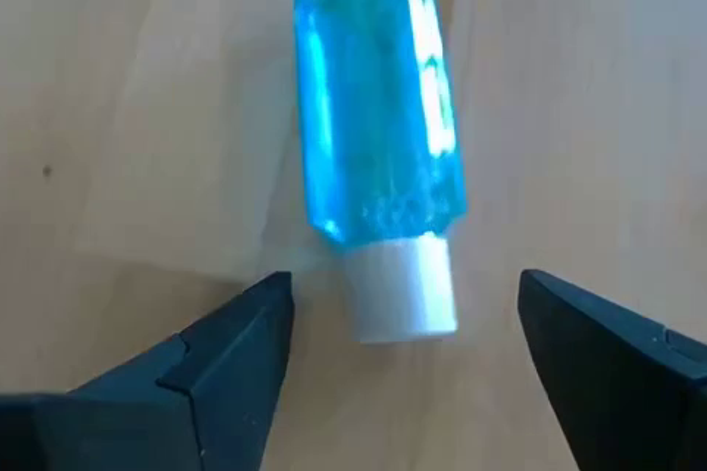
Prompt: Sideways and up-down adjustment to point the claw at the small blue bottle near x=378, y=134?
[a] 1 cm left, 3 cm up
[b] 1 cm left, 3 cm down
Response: a

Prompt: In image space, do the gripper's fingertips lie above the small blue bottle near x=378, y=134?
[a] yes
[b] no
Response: b

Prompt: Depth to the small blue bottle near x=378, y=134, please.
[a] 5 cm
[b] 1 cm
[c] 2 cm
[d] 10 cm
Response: d

